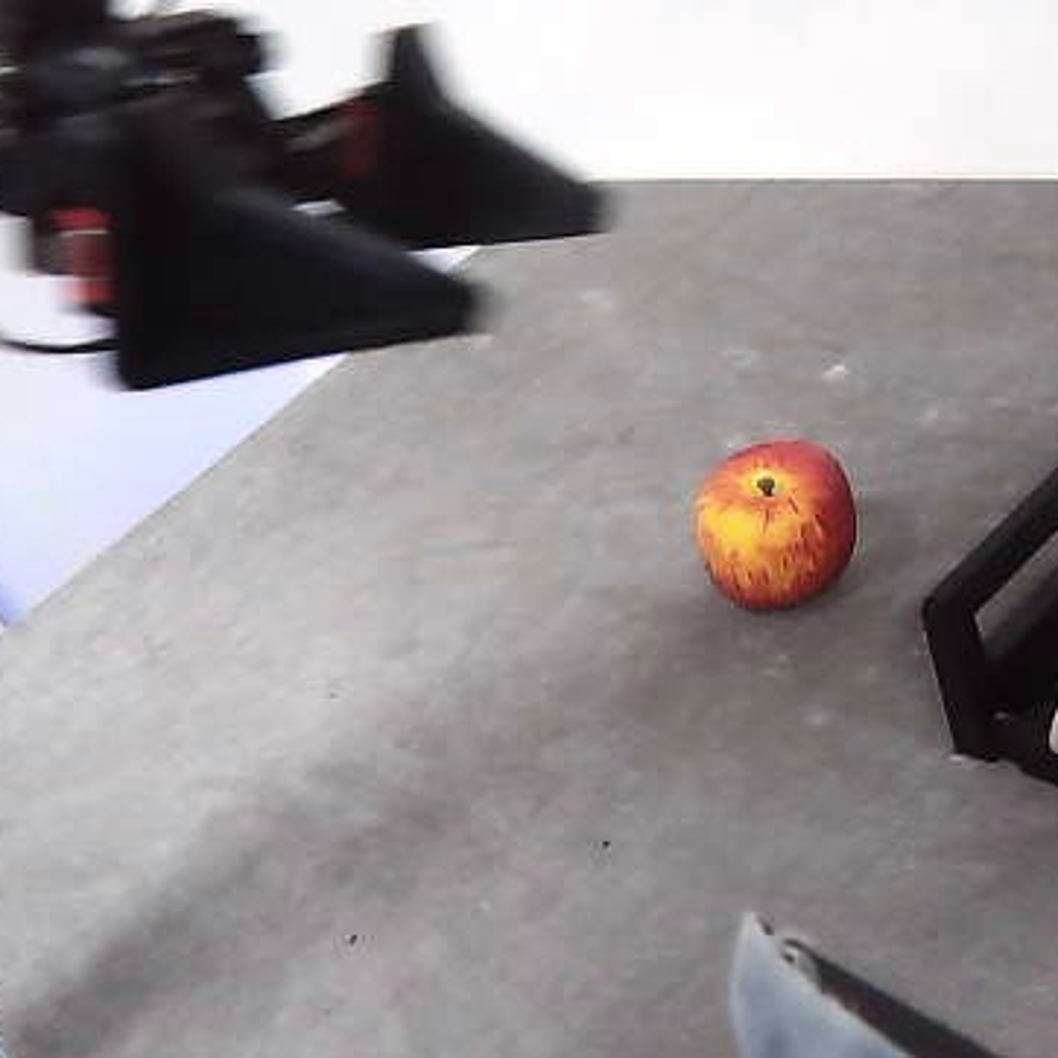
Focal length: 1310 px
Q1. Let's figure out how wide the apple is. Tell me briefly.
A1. That'd be about 6.8 cm.

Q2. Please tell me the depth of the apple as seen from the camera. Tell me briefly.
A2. Estimated at 57.7 cm.

